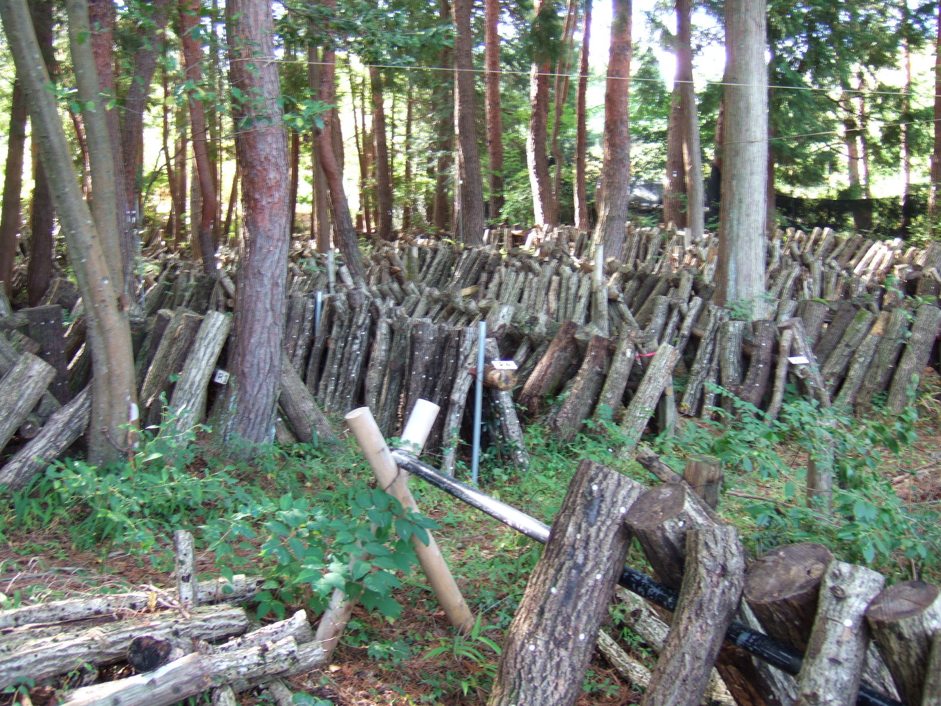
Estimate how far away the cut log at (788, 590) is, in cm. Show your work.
Opposite edges: (810, 542), (781, 641)
Physical size: about 33.6 cm
Apparent size = sqrt((810 - 781)^2 + (641 - 542)^2) = 103 px
Focal length: about 710 px
Depth = focal length * physical size / apparent size = 710 * 33.6 / 103 = 231.6 cm
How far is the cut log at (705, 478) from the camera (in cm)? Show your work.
Opposite edges: (710, 456), (711, 507)
Physical size: about 23.5 cm
Apparent size = sqrt((711 - 710)^2 + (507 - 456)^2) = 51 px
Depth = focal length * physical size / apparent size = 710 * 23.5 / 51 = 327.2 cm
